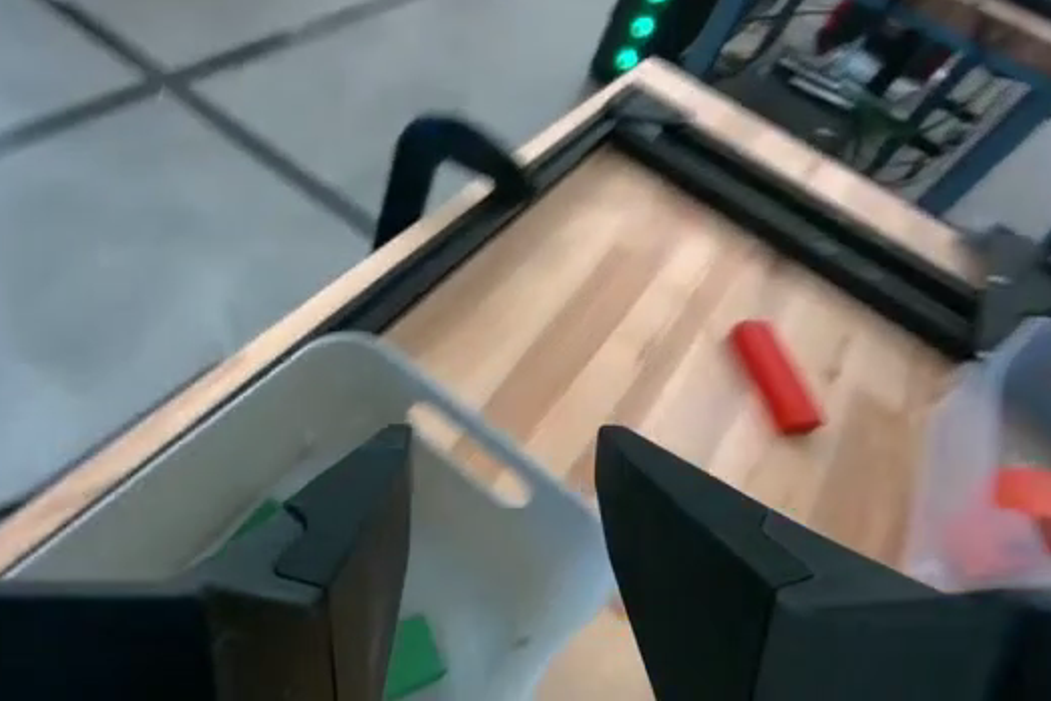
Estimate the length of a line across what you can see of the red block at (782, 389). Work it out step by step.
Physical size ≈ 7.8 cm
Edges: (744, 322), (806, 432)
Size in the image = √((806 - 744)² + (432 - 322)²) = 126 px
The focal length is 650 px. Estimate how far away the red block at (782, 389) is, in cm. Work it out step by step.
Distance from the camera = focal length · physical size / size in the image = 650 · 7.8 / 126 = 40.2 cm
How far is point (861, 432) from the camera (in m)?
0.40
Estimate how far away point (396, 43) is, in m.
2.14
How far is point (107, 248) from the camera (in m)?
1.36
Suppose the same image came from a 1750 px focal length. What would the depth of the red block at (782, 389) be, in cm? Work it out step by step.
Distance from the camera = focal length · physical size / size in the image = 1750 · 7.8 / 126 = 108.3 cm
